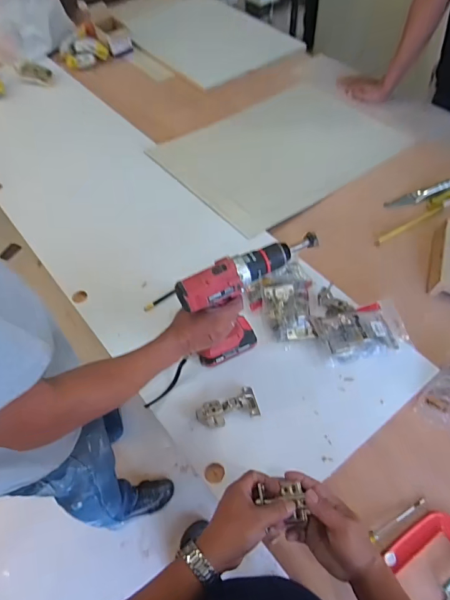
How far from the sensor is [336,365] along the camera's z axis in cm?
69.7

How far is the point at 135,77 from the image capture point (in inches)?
58.43

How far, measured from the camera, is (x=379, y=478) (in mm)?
594

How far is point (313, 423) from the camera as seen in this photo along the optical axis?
25.16 inches

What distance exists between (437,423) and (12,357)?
2.198 ft

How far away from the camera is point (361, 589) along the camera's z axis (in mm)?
411

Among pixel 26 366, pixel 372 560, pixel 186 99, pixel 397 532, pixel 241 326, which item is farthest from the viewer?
pixel 186 99

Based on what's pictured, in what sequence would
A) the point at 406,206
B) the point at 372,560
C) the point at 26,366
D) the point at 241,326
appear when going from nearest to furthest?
the point at 26,366, the point at 372,560, the point at 241,326, the point at 406,206

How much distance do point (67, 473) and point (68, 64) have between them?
1503mm

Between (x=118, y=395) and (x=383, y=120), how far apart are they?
116.6 cm

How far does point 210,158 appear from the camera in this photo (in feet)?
3.684

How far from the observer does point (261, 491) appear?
1.517ft

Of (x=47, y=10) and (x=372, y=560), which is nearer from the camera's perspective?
(x=372, y=560)

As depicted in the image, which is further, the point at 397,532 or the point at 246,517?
the point at 397,532

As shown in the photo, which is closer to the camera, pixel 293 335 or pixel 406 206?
pixel 293 335

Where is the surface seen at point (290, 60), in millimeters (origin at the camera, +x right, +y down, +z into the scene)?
(232, -813, 1424)

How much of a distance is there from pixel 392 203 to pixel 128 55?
4.068 feet

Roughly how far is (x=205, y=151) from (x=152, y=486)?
1.125 meters

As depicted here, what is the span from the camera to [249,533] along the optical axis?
402 millimetres

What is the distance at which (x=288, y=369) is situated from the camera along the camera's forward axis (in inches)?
27.51

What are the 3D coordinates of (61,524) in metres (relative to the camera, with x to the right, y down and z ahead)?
(-0.593, 0.822, 1.264)

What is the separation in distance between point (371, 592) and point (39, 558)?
1344 mm

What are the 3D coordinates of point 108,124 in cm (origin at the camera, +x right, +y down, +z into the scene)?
(-35.4, -52.4, 124.6)
